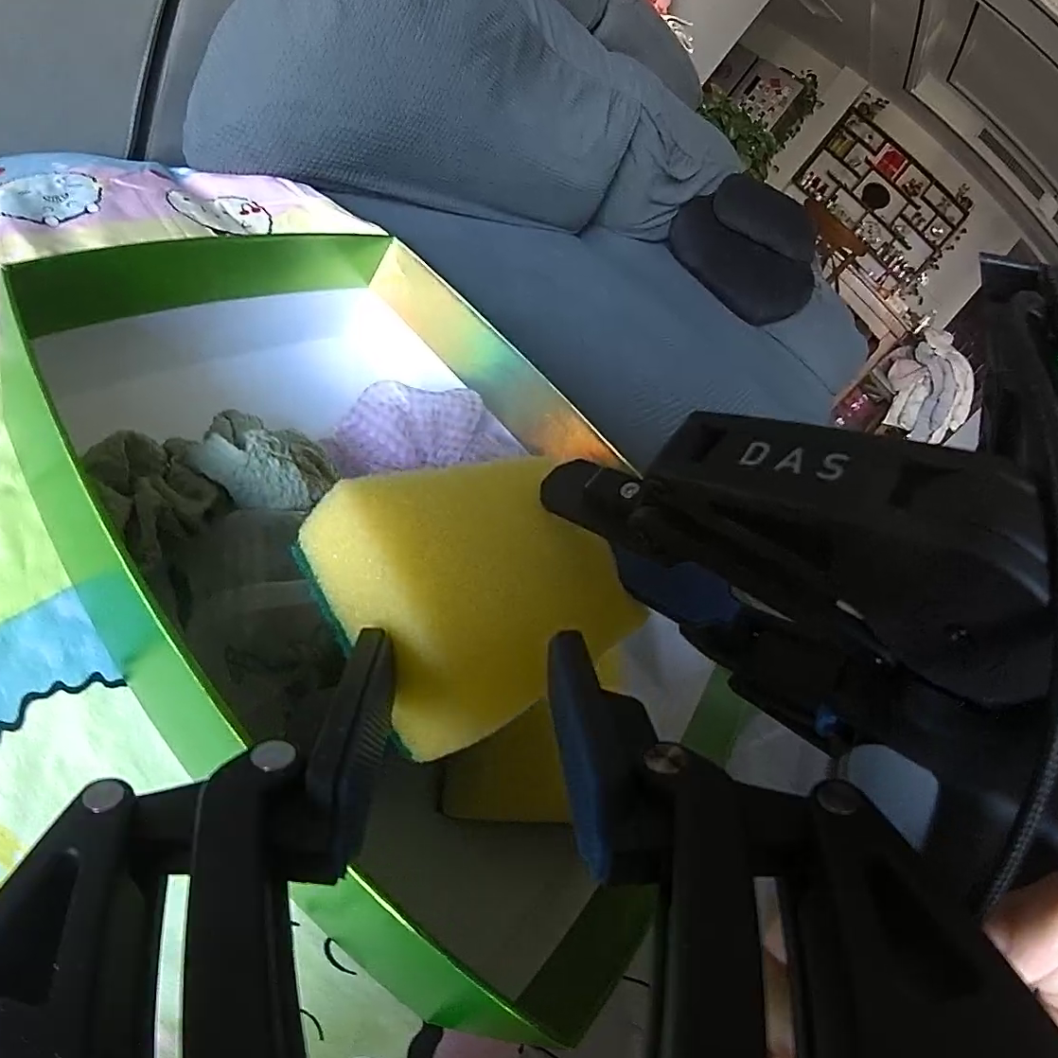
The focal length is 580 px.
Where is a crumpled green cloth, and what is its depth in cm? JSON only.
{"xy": [167, 489], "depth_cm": 16.3}
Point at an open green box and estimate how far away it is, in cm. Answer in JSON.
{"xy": [44, 414], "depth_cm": 12.0}
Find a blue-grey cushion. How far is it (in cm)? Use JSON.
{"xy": [441, 73], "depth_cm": 43.8}
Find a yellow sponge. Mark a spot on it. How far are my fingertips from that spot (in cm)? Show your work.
Where the fingertips would meet: at (480, 654), depth: about 13.1 cm
Yellow sponge: at (469, 584), depth: about 13.4 cm
Forward = object depth - fingertip depth = 13.4 - 13.1 = 0.3 cm
Right of the fingertips: about -0.2 cm
Down from the fingertips: about -1.6 cm
Total distance = sqrt(forward^2 + right^2 + down^2) = sqrt(0.3^2 + (-0.2)^2 + (-1.6)^2) = 1.6 cm
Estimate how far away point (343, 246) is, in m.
0.263
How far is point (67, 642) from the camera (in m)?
0.152
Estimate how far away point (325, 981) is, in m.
0.125
